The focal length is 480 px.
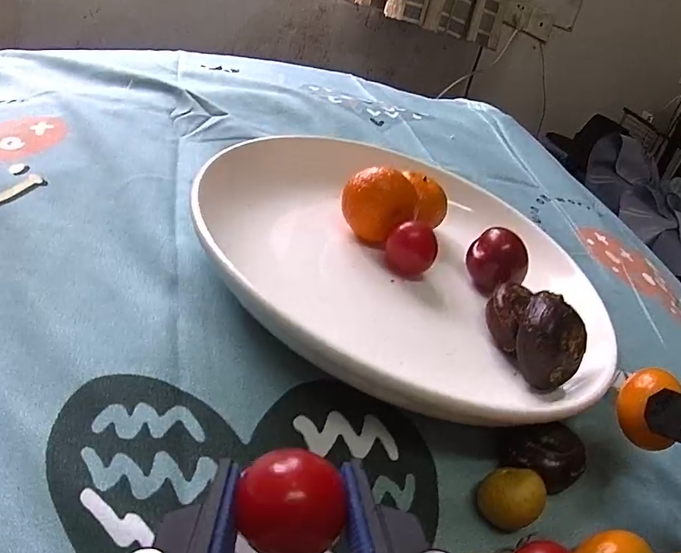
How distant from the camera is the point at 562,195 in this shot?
50.6 cm

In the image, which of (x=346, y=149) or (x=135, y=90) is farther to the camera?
(x=135, y=90)

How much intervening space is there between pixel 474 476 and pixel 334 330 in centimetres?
9.1

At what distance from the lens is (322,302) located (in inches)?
9.27

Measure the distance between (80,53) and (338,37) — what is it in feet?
2.309

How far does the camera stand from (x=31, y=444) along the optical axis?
0.132 metres

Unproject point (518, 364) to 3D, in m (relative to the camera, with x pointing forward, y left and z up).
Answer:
(0.245, -0.097, -0.045)

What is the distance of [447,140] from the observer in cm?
50.3

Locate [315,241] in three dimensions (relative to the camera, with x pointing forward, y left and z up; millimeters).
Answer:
(277, 14, 20)

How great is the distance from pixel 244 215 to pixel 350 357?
0.133m

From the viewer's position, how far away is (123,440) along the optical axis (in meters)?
0.149

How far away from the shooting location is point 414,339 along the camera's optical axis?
9.24 inches

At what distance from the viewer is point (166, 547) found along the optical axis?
76 mm

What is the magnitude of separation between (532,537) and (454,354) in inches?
3.87

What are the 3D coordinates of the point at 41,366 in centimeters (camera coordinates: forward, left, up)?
(15.9, 11.6, -3.2)

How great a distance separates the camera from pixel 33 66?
0.454 metres

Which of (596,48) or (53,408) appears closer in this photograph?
(53,408)

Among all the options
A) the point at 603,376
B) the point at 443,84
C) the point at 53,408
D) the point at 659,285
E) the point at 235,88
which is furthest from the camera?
the point at 443,84

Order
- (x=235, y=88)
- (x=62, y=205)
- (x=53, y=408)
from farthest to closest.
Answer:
(x=235, y=88) → (x=62, y=205) → (x=53, y=408)

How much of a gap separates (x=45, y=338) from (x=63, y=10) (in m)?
1.020

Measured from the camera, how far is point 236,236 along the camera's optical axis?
9.74 inches

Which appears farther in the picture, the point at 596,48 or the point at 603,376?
the point at 596,48

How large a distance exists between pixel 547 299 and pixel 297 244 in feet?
0.452
